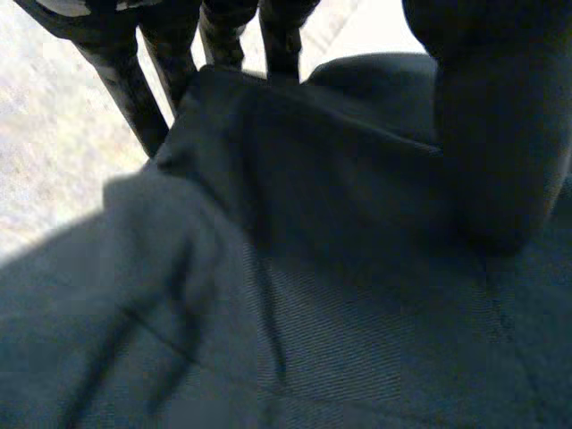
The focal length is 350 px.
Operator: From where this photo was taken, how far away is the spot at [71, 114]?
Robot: Its depth is about 17.5 inches.
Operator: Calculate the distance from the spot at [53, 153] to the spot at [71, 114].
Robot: Estimated: 2.1 inches.
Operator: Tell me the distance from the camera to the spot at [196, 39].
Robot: It's roughly 18.8 inches from the lens.
